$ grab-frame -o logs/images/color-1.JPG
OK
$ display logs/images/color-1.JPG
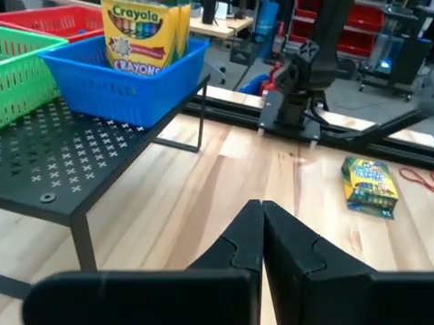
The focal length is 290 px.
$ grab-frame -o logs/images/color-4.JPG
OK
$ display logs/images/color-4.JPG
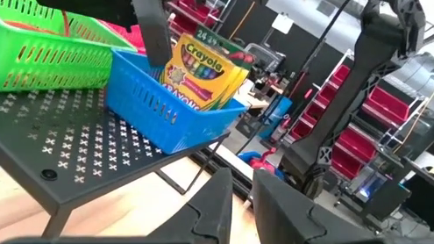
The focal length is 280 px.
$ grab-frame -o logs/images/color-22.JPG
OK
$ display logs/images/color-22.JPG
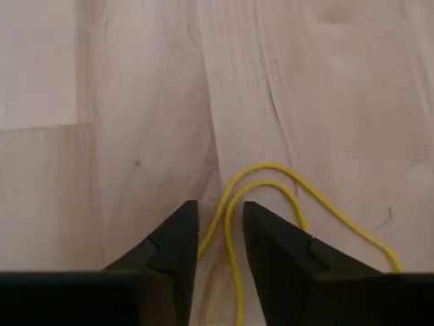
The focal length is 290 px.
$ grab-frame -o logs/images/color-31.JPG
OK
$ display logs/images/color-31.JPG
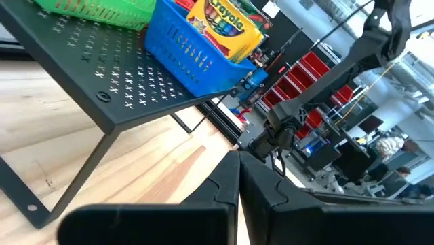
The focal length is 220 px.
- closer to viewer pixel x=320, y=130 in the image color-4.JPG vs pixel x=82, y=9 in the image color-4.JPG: pixel x=82, y=9 in the image color-4.JPG
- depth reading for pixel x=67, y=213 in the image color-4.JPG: 170 mm
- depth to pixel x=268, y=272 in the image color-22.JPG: 80 mm
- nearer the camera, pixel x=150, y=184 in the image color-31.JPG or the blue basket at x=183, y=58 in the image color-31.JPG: the blue basket at x=183, y=58 in the image color-31.JPG
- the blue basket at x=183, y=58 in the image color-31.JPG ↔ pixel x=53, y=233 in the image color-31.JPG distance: 201 mm
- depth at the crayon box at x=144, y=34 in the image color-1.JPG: 305 mm
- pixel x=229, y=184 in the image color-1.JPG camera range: 450 mm
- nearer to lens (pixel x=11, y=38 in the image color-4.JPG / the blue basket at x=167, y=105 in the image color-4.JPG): pixel x=11, y=38 in the image color-4.JPG
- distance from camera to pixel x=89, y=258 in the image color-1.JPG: 230 mm
